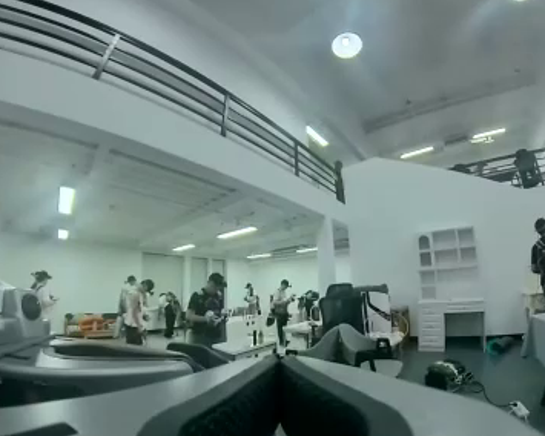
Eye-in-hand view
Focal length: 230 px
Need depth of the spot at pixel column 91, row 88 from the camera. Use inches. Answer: Roughly 64.6 inches.
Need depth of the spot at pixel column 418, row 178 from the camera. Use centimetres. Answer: About 413.7 centimetres from the camera.
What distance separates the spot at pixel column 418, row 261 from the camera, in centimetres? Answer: Maybe 377.8 centimetres.
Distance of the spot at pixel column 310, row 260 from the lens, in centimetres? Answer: Depth: 661.0 centimetres.
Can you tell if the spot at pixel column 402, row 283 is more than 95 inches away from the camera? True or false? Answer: true
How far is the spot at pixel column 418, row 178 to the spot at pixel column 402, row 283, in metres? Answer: Roughly 2.066 metres.
